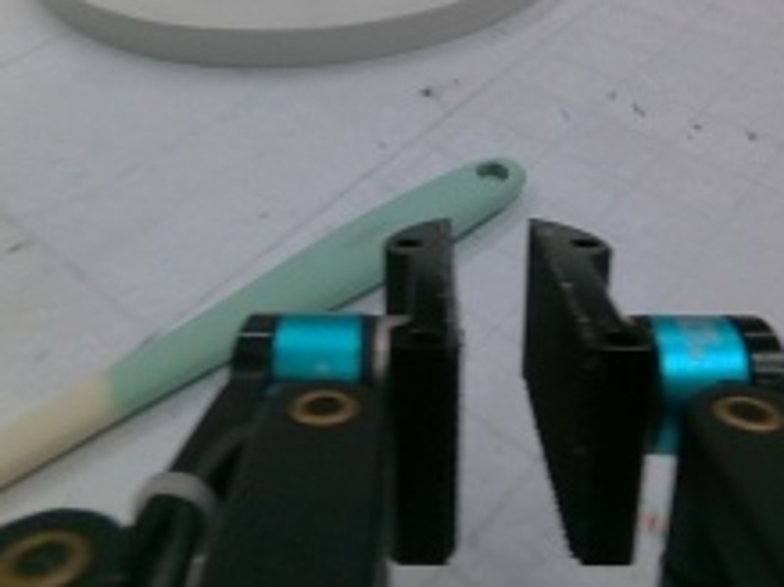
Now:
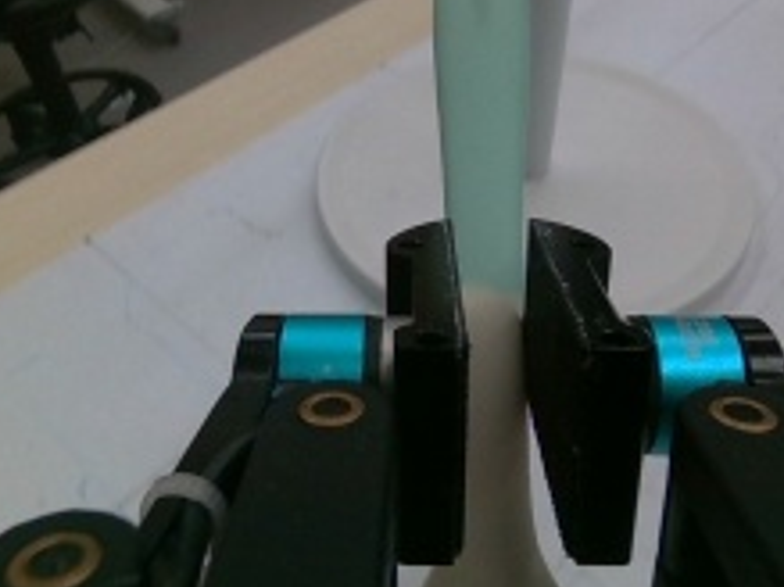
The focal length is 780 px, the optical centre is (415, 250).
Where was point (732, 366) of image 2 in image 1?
on the gripper
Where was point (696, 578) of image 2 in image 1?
on the gripper
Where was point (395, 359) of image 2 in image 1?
on the gripper
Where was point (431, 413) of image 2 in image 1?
on the gripper
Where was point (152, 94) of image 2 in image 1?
hidden
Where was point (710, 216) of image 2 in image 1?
out of view
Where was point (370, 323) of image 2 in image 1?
on the gripper
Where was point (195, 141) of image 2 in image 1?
out of view
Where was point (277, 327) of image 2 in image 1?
on the gripper
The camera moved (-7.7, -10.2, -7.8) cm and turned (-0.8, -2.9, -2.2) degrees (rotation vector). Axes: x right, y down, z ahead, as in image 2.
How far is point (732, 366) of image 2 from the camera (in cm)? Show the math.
Match in image 1: it moves with the camera, so can't triangulate
Depth by eye ≈ 7.9 cm
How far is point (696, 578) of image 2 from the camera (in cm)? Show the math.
Match in image 1: it moves with the camera, so can't triangulate
Depth by eye ≈ 7.1 cm
